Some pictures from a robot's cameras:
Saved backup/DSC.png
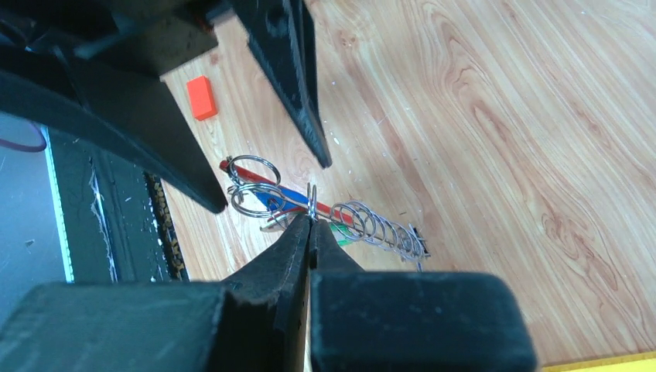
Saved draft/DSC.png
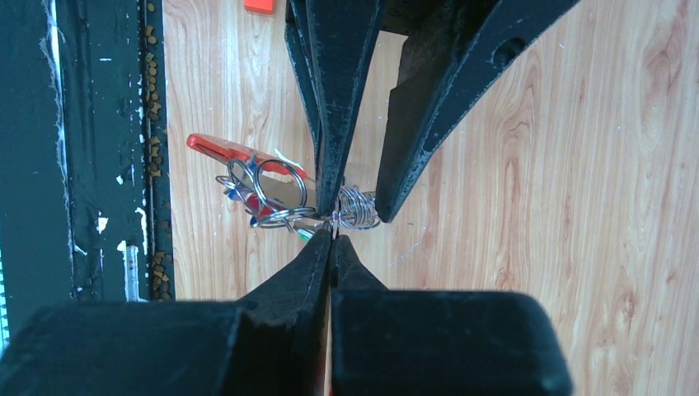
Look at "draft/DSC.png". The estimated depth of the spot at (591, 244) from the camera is 43.5 cm.
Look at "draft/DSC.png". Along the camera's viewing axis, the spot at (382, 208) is 14.3 cm out.
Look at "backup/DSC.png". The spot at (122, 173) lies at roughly 41.1 cm from the camera.
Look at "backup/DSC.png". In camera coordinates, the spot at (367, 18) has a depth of 39.1 cm.
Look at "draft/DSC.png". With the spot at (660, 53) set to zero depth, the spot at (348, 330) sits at -38.4 cm.
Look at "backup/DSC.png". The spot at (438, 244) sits 32.3 cm from the camera.
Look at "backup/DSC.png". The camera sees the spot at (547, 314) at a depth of 29.2 cm.
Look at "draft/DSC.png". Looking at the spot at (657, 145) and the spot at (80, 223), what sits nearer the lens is the spot at (80, 223).
